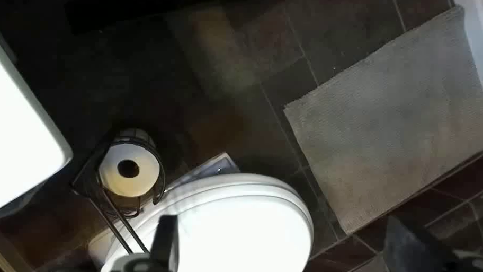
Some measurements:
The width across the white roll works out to 12.3 centimetres.
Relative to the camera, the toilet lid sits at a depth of 79.8 centimetres.
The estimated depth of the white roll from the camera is 87.6 centimetres.
